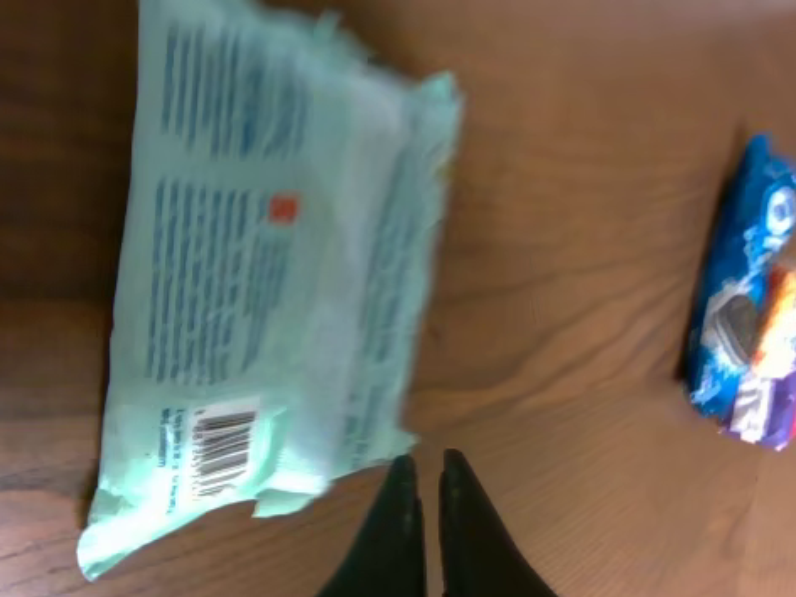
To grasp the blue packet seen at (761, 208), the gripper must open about 0.04m.
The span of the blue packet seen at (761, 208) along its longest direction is 0.19m.
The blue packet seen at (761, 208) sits 0.37m from the camera.
